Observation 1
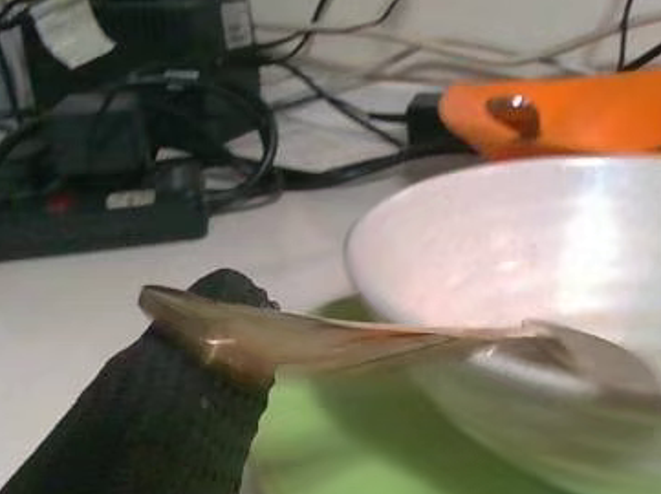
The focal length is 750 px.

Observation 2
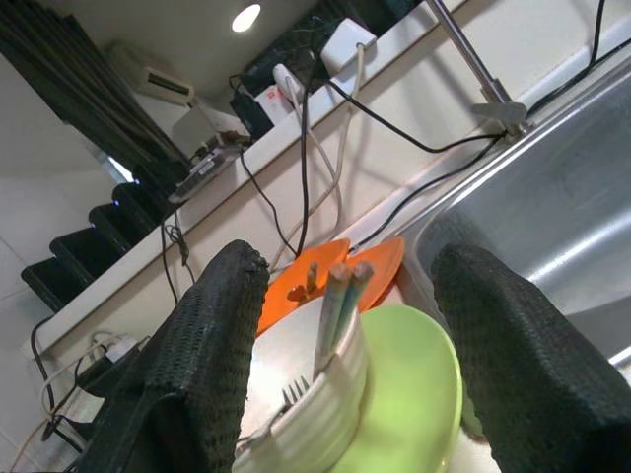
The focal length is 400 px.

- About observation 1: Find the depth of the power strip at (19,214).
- 15.5 in
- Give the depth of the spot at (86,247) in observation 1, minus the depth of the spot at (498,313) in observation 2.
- 12.9 in
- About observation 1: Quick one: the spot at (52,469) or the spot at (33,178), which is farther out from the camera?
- the spot at (33,178)
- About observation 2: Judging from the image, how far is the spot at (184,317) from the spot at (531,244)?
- 22.4 in
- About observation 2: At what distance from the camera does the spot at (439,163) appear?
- 24.5 in
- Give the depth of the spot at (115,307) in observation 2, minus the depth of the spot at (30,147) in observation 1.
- 12.4 in
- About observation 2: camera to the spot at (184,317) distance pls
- 2.8 in
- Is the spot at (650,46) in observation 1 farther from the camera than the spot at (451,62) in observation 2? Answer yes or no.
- no
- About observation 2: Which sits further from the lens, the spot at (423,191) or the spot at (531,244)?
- the spot at (423,191)
